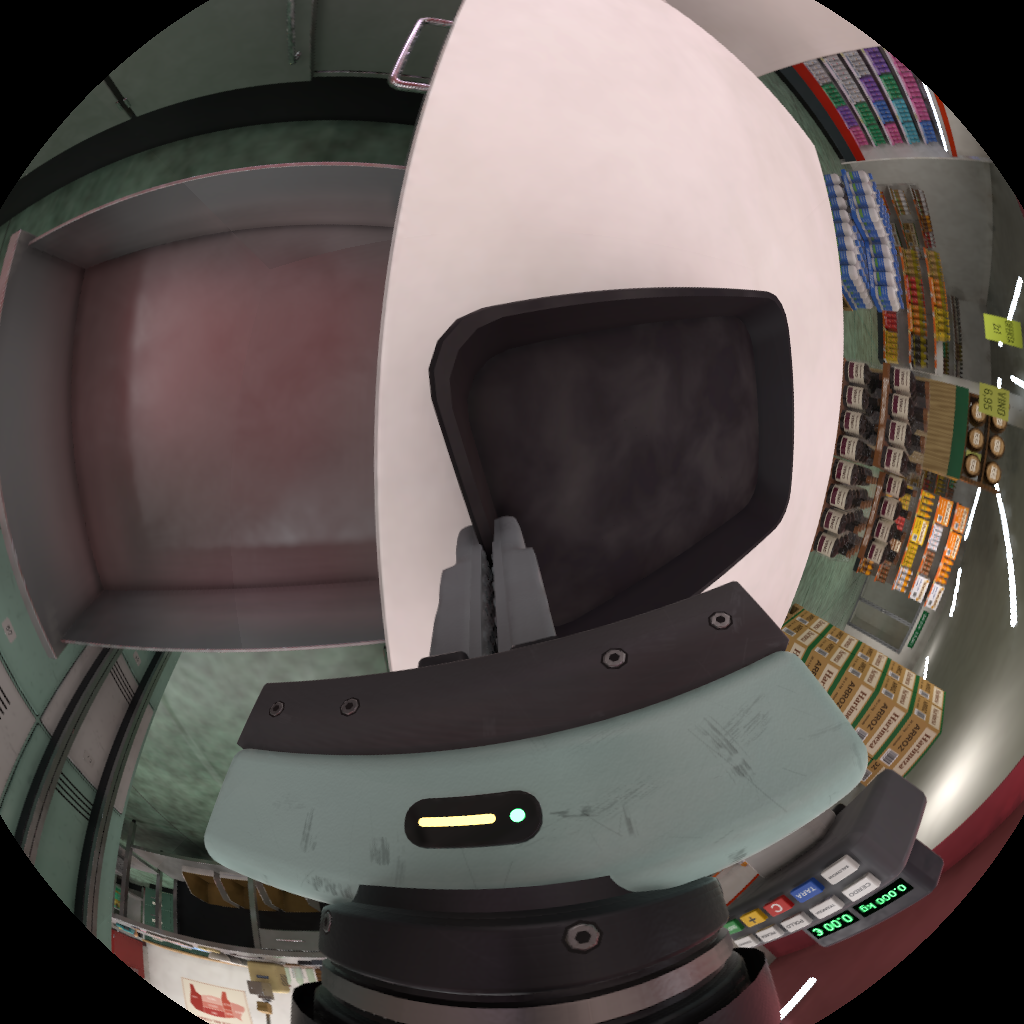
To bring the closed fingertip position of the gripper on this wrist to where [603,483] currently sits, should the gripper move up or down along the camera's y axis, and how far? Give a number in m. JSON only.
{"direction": "up", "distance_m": 0.027}

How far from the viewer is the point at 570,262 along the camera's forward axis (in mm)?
182

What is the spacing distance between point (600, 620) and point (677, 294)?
177 mm

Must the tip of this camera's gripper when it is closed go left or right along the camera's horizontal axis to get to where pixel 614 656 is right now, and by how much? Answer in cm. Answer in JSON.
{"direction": "right", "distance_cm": 2.6}

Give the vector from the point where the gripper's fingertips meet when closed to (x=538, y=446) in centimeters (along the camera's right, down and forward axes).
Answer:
(2.0, -4.1, 0.4)

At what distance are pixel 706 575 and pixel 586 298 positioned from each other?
0.600 ft

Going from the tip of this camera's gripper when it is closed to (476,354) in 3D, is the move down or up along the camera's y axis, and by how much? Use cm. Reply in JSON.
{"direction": "up", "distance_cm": 6.9}

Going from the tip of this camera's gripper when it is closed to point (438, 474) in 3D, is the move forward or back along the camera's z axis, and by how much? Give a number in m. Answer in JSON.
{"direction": "forward", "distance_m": 0.041}

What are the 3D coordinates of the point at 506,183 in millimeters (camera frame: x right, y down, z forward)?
(-3, -195, 149)

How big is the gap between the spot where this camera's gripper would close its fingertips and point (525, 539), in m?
0.021

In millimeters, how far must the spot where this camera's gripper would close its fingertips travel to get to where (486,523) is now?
26

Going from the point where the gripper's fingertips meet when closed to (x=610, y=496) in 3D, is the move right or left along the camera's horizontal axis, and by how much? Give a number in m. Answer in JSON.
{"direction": "right", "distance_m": 0.059}

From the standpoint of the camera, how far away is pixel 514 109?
0.127m

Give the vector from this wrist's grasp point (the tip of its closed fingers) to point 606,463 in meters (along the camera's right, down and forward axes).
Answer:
(0.055, -0.037, 0.022)

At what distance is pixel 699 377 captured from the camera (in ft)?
0.605

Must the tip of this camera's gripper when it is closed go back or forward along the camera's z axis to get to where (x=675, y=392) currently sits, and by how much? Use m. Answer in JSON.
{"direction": "forward", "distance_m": 0.028}

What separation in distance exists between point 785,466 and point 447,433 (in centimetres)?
26.0

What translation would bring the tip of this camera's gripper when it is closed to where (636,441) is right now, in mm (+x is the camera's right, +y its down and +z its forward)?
(73, -49, 26)

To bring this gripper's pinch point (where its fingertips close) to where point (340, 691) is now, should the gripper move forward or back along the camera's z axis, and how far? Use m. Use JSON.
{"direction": "back", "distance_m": 0.090}

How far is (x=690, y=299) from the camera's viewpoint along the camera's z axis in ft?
0.454
